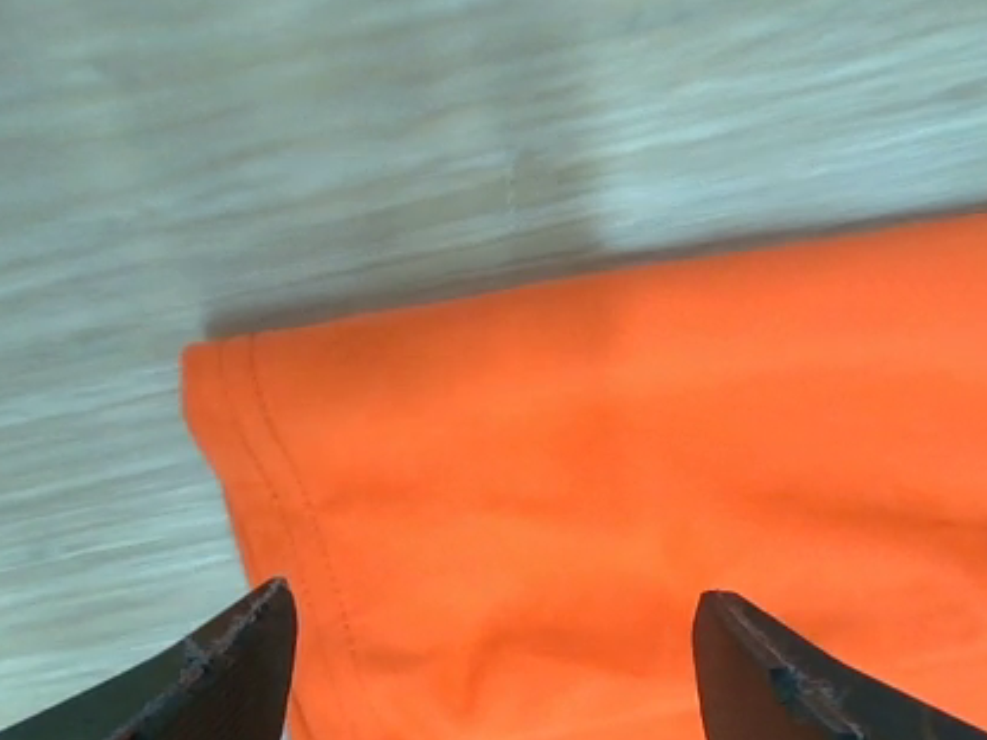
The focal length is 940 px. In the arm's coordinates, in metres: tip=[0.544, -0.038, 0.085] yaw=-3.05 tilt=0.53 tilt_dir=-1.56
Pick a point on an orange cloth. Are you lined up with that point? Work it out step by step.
Orange cloth: pixel (971, 444)
Where the gripper would land: (489, 461)
Gap right in the picture: about 0.115 m
Gap up in the picture: about 0.003 m
Picture right, in the arm's axes = (cos(yaw), sin(yaw)) = (cos(-3.05), sin(-3.05)) = (-0.996, -0.091)
Picture up, in the arm's axes = (-sin(yaw), cos(yaw)) = (0.091, -0.996)
Move = gap right * picture right + gap up * picture up = 0.115 * (-0.996, -0.091) + 0.003 * (0.091, -0.996) = (-0.114, -0.013) m
Goal = tip + move = (0.544, -0.038) + (-0.114, -0.013) = (0.430, -0.051) m
Length of the move = sqrt((-0.114)^2 + (-0.013)^2) = 0.115 m
Lined up (within 0.02 m)? 0.115 >= 0.02, so no
